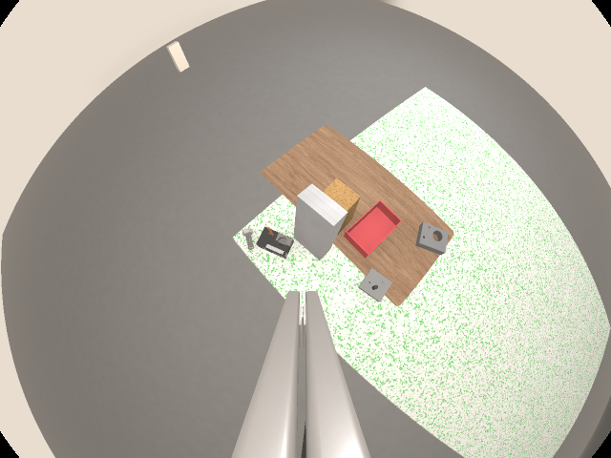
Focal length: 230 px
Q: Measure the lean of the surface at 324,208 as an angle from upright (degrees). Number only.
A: 79
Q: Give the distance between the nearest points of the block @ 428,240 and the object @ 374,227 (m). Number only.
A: 0.06
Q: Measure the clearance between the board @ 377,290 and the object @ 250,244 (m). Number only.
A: 0.28
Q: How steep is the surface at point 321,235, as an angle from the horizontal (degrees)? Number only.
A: 79
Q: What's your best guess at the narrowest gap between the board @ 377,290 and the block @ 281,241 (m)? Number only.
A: 0.19
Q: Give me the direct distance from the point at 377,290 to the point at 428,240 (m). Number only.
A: 0.19
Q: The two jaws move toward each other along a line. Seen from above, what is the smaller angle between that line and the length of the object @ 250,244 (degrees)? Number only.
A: 72
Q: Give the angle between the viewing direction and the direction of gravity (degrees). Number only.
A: 19
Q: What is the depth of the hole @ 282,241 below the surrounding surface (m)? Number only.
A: 0.01
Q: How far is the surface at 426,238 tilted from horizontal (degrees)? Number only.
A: 2
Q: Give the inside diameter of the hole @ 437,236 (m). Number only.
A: 0.03
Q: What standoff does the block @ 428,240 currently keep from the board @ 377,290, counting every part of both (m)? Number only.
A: 0.12
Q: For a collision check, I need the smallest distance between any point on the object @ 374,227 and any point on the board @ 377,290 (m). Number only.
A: 0.03
